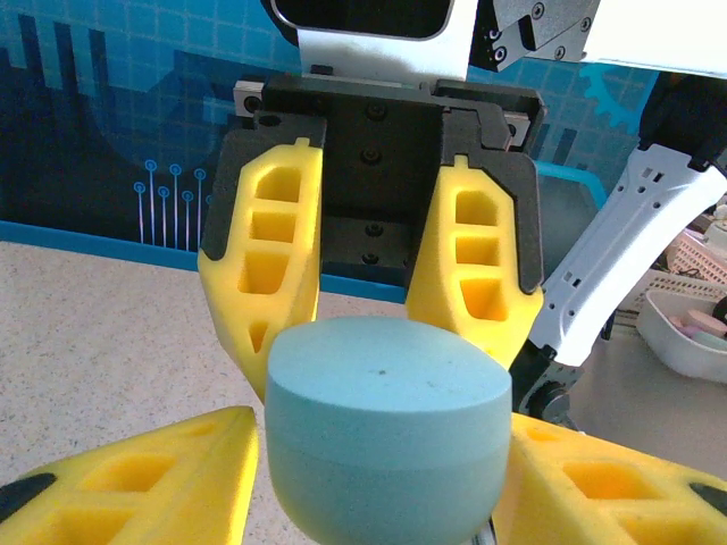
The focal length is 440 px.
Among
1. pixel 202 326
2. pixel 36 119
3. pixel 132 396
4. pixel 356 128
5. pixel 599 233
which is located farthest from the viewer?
pixel 36 119

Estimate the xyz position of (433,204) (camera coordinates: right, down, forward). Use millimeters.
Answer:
(18, -17, 113)

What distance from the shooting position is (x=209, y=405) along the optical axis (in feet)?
1.51

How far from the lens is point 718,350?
630mm

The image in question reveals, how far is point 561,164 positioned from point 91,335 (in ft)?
2.20

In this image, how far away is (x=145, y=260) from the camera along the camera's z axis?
68.0cm

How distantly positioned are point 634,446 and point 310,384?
604mm

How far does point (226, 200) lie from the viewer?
0.10 meters

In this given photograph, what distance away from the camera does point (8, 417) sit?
1.330 feet

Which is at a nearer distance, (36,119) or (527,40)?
(527,40)

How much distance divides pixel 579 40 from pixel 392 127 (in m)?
0.14

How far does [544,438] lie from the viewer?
0.249ft

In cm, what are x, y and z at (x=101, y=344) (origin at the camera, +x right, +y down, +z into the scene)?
(-30.1, 8.4, 50.3)

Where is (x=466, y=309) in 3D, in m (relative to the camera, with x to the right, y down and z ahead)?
(0.023, 0.008, 0.099)

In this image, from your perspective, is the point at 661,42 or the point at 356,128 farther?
the point at 661,42

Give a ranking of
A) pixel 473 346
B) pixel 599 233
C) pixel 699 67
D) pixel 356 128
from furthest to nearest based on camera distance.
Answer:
pixel 599 233, pixel 699 67, pixel 356 128, pixel 473 346

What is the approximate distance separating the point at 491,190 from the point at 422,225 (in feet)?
0.11

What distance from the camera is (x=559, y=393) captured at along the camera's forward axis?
392mm

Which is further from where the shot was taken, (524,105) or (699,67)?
(699,67)

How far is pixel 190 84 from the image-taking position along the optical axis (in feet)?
1.95

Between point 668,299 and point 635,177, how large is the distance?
49.8cm

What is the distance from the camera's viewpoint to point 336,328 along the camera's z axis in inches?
3.38

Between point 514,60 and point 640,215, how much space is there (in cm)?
23.1
